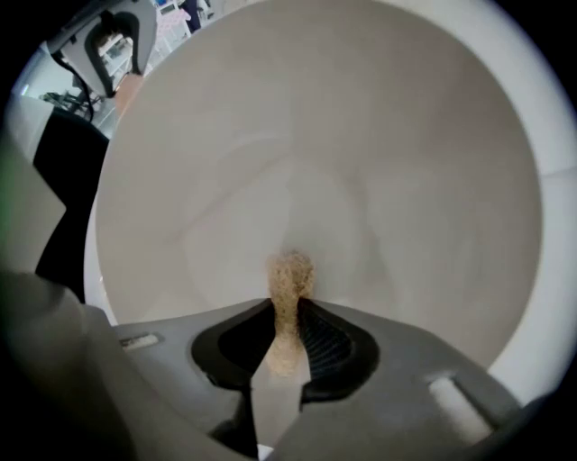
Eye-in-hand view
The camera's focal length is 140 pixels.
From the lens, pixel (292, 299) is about 10.0 centimetres away.
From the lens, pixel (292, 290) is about 10.2 centimetres away.
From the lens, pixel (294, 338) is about 9.6 centimetres away.
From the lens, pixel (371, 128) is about 9.5 centimetres away.
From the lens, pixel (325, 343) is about 6.6 centimetres away.
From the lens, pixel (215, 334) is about 4.9 centimetres away.
